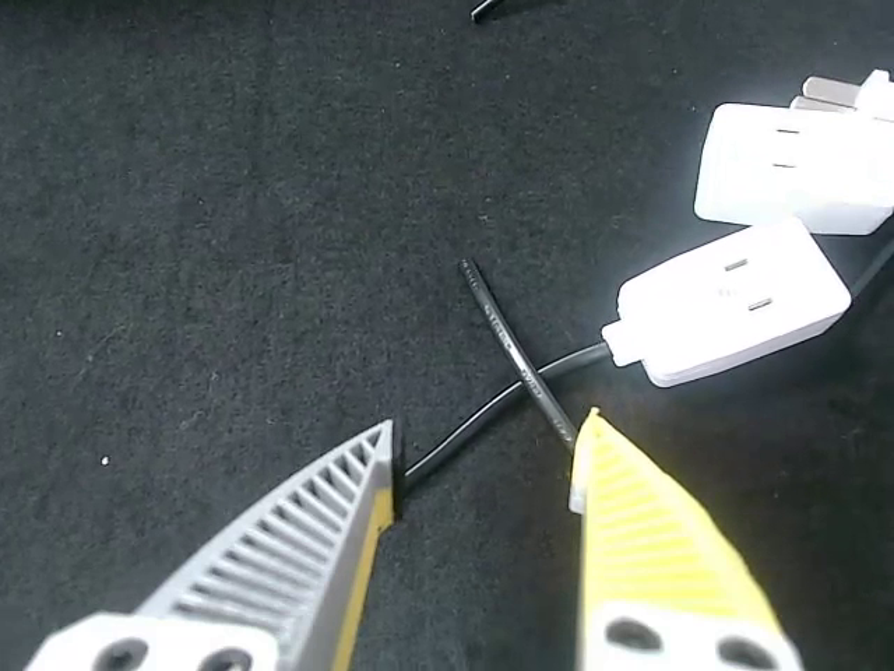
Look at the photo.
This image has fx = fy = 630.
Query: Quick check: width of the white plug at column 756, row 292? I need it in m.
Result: 0.031 metres
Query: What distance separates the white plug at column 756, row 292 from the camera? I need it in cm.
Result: 15.8 centimetres
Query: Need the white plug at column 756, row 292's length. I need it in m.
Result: 0.057 metres
